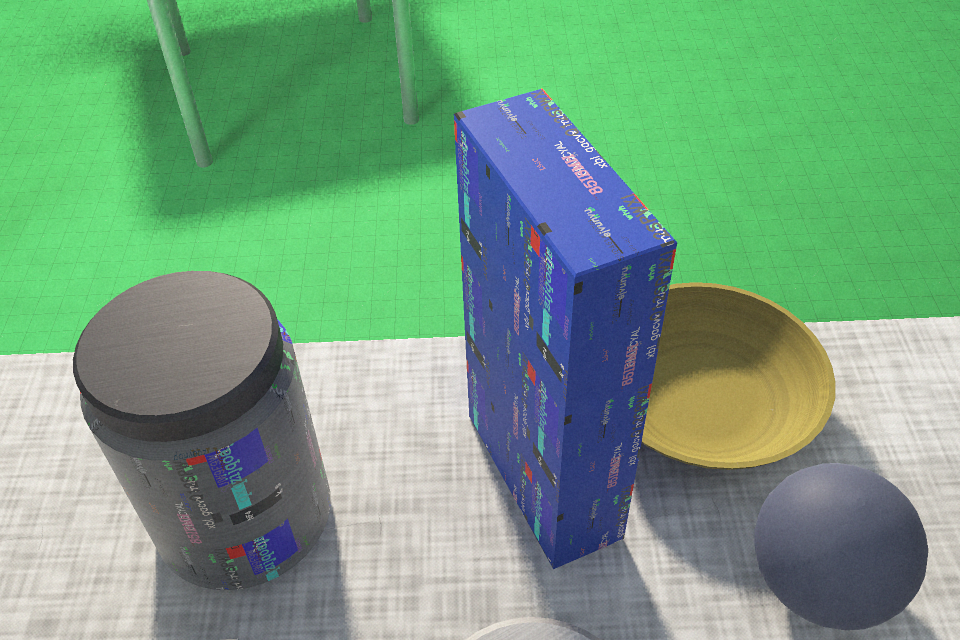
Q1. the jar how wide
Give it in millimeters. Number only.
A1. 78

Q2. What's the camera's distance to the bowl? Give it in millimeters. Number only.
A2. 485

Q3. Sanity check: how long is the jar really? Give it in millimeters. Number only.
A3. 140

